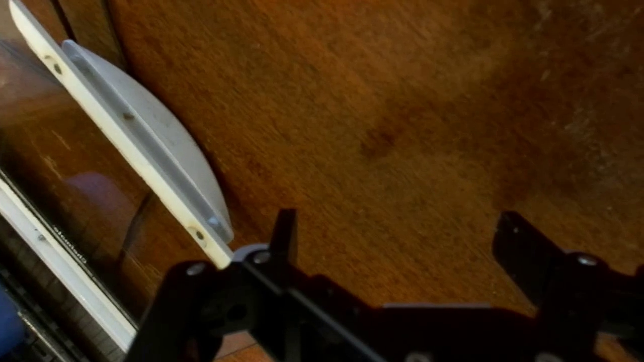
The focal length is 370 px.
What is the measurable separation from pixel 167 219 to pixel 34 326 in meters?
0.147

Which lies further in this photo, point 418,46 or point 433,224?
point 433,224

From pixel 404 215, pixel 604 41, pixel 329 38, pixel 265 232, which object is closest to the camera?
pixel 604 41

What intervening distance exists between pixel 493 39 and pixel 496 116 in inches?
1.24

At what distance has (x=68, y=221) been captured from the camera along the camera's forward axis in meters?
0.326

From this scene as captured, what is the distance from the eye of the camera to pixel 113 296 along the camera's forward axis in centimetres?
30.8

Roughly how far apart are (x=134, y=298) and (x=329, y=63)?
27.7 centimetres

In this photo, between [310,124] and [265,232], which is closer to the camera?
[310,124]

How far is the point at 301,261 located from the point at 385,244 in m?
0.059

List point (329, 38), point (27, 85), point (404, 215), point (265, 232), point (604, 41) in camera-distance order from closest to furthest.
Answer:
point (604, 41), point (329, 38), point (404, 215), point (265, 232), point (27, 85)

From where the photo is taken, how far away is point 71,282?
30.0 cm

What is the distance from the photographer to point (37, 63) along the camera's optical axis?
0.261m

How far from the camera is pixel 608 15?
0.432 feet

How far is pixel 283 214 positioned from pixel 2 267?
373 mm

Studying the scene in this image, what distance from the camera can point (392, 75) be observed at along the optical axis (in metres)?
0.169

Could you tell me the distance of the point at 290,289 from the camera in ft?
0.303

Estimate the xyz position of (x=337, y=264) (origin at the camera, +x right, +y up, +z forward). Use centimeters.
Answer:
(0.8, -5.0, 22.4)

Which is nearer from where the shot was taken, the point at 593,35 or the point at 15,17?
the point at 593,35

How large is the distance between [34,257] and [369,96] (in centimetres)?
34.5

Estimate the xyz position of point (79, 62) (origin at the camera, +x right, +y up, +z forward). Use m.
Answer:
(-0.136, 0.066, 0.205)

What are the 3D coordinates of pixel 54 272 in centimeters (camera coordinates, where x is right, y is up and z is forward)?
(-22.0, -7.4, 30.1)

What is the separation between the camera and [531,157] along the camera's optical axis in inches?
6.26

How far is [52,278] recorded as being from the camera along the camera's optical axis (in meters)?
0.337
